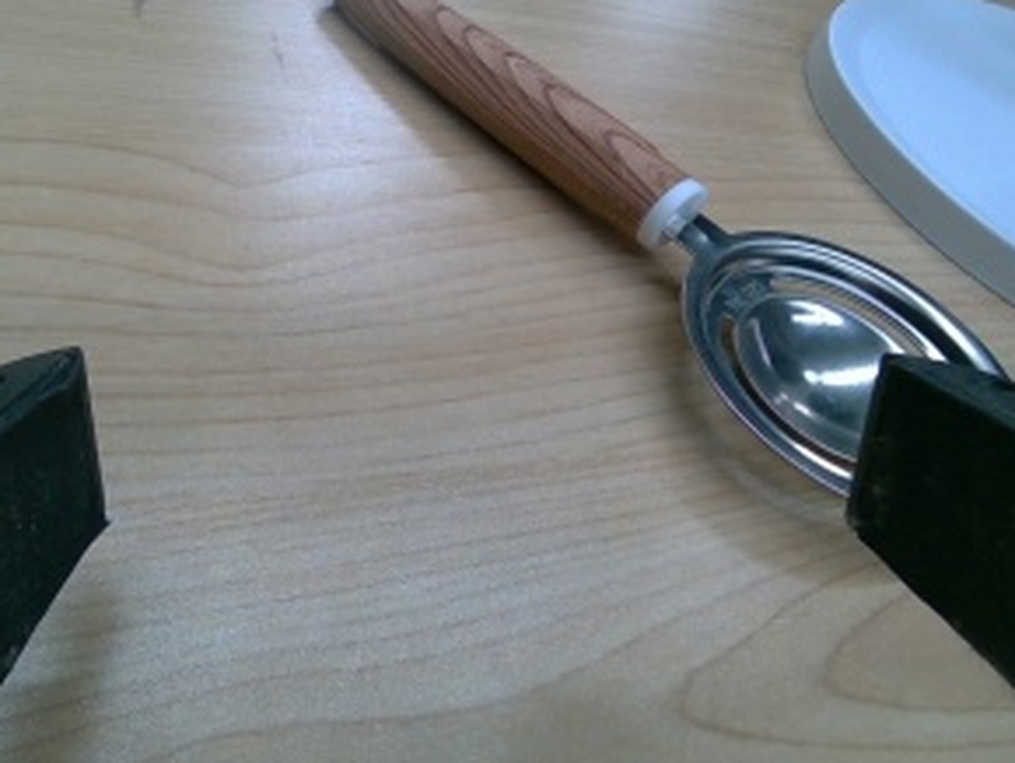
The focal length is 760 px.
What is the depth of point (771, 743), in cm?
11.3
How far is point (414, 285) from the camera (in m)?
0.16
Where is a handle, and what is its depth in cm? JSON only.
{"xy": [579, 145], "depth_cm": 17.2}
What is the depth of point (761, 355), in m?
0.15
